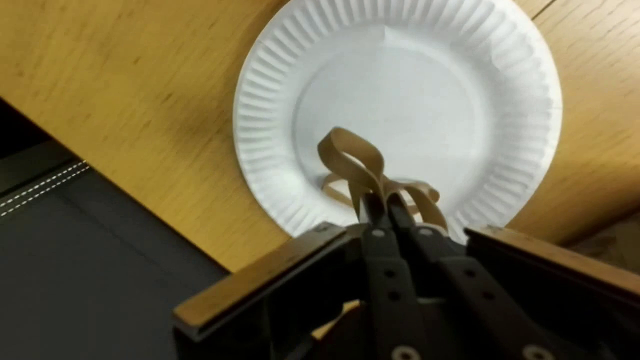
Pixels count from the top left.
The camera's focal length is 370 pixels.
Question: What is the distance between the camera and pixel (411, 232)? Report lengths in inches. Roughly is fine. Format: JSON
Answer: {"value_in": 5}

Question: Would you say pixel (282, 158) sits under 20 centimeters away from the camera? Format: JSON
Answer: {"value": false}

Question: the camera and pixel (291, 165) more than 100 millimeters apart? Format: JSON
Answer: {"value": true}

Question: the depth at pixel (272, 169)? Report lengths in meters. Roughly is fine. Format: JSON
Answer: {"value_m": 0.30}

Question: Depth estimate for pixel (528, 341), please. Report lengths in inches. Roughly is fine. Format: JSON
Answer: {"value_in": 3}

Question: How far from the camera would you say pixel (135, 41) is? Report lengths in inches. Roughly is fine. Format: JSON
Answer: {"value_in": 11}

